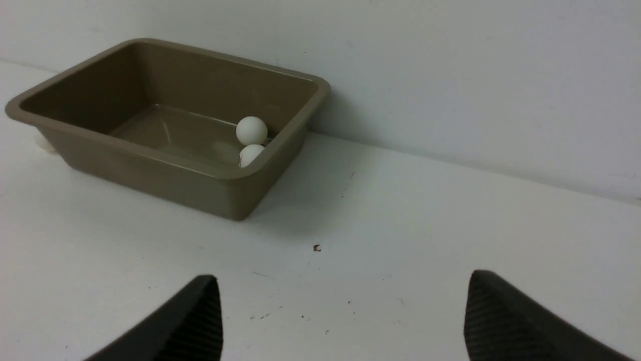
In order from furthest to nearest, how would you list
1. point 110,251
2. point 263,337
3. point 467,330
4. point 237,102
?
point 237,102 → point 110,251 → point 263,337 → point 467,330

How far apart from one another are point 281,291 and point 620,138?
412mm

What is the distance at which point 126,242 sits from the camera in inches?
18.68

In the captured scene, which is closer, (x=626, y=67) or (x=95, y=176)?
(x=626, y=67)

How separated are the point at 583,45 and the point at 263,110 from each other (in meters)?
0.385

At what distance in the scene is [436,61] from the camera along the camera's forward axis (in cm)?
52.5

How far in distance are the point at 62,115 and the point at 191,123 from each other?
0.157m

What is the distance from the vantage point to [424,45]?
1.701 ft

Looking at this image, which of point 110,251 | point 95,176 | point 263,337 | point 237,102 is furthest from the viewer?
point 237,102

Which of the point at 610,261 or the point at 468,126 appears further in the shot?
the point at 468,126

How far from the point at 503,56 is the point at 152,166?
0.393m

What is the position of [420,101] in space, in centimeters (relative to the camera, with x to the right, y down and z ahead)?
(11.3, -10.8, 56.5)

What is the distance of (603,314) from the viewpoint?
42.5 cm

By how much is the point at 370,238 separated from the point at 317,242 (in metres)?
0.058

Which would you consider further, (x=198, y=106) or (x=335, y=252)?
(x=198, y=106)

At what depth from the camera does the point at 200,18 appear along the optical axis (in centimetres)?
59.1

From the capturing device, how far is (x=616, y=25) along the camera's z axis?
0.444m

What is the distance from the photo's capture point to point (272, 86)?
1.953 ft

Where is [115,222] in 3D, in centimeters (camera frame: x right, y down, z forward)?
(-23.3, 3.6, 49.6)

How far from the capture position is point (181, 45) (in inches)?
24.18

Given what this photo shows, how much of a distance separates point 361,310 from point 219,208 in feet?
0.626

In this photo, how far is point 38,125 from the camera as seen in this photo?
18.31 inches

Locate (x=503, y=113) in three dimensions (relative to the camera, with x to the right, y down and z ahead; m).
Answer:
(0.205, -0.089, 0.541)
